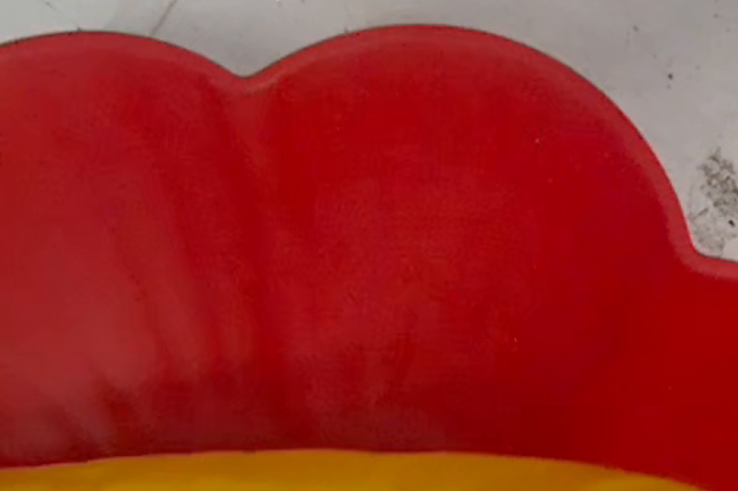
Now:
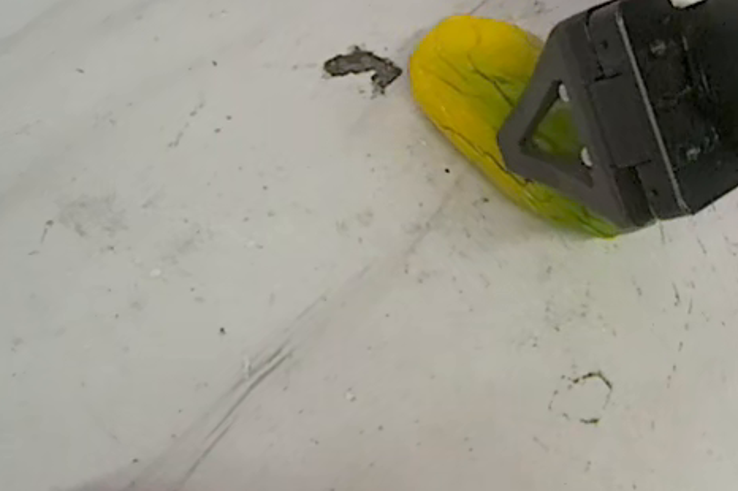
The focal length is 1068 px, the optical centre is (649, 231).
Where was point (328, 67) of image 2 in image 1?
out of view
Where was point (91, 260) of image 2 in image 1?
out of view
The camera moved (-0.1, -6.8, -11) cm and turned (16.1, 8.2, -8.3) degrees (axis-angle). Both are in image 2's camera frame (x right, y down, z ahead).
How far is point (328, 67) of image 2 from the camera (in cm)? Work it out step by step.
In image 1: out of view, so can't triangulate
Depth by eye ≈ 45.3 cm
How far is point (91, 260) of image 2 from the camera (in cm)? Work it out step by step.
In image 1: out of view, so can't triangulate
Depth by eye ≈ 38.2 cm
